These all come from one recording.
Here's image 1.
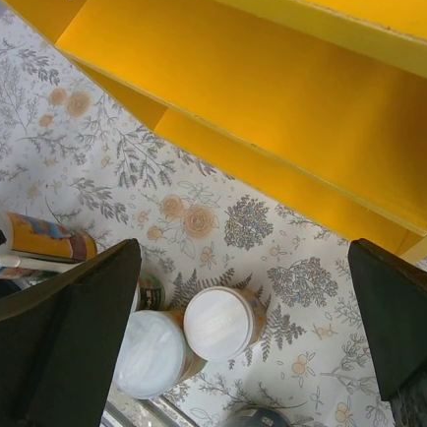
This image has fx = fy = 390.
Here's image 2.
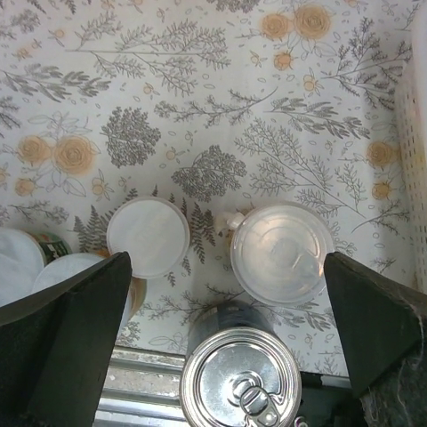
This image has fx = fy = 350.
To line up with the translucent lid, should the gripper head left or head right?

right

